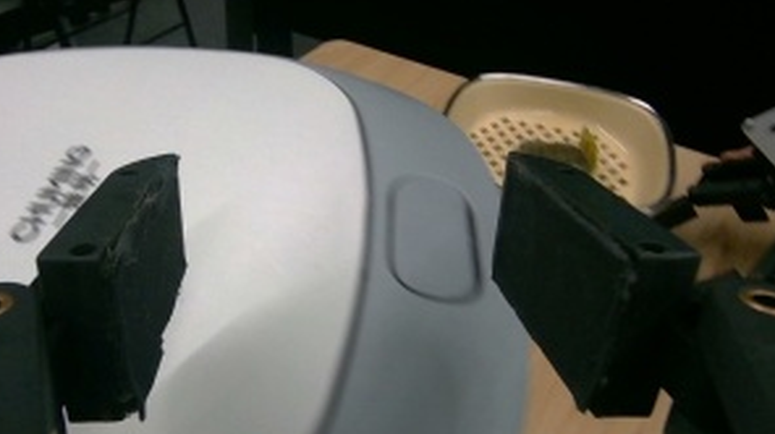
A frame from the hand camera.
The oval button width?
2.2 cm

What distance is the oval button from the camera at?
13.5 cm

